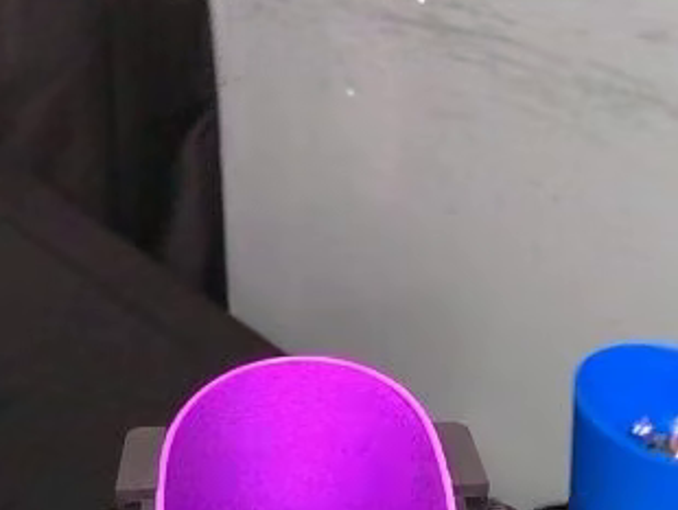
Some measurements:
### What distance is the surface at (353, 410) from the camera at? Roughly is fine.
165 millimetres

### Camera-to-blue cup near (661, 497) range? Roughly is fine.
290 millimetres

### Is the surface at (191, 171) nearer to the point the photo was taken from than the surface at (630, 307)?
no

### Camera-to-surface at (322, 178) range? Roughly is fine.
955 millimetres

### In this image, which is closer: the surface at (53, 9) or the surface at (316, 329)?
the surface at (53, 9)

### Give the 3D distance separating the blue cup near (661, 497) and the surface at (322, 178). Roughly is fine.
695 millimetres

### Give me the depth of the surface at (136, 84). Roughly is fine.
933 millimetres

